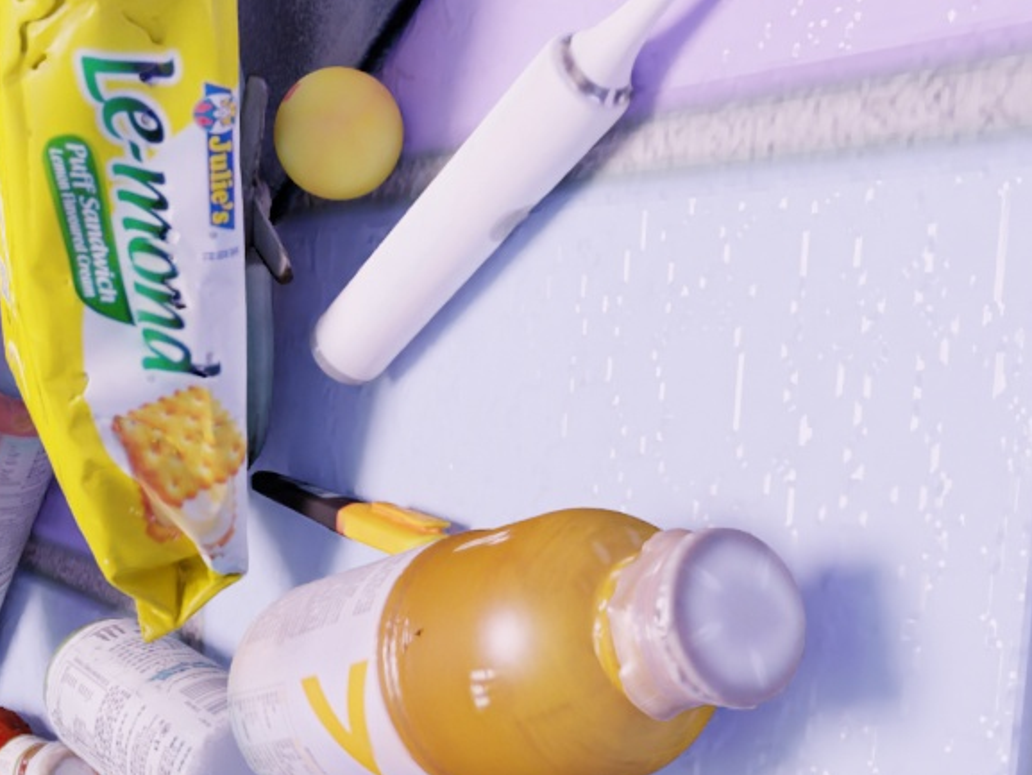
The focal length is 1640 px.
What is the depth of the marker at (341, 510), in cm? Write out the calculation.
Opposite edges: (251, 475), (457, 531)
True size across the view ≈ 6.8 cm
Size in the image = √((457 - 251)² + (531 - 475)²) = 213 px
Distance = focal length × true size / size in the image = 1640 × 6.8 / 213 = 52.4 cm
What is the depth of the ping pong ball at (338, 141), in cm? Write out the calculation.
Opposite edges: (338, 66), (338, 200)
True size across the view ≈ 4.1 cm
Size in the image = 200 - 66 = 134 px
Distance = focal length × true size / size in the image = 1640 × 4.1 / 134 = 50.2 cm
